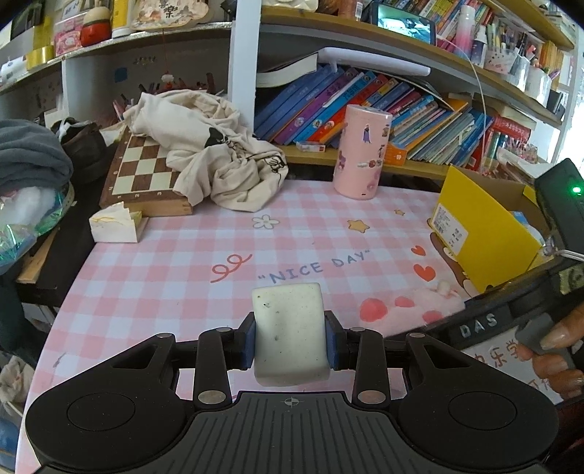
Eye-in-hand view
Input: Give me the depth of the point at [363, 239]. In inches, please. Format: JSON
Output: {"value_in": 15.2}
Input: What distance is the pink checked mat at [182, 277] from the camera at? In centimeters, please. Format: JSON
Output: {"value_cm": 29.2}
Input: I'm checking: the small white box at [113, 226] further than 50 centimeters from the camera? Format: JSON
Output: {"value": false}
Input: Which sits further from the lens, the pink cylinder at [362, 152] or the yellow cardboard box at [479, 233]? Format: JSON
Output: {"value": "pink cylinder"}
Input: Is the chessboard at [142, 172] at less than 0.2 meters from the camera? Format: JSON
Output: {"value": false}
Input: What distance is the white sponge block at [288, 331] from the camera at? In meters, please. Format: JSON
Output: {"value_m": 0.131}
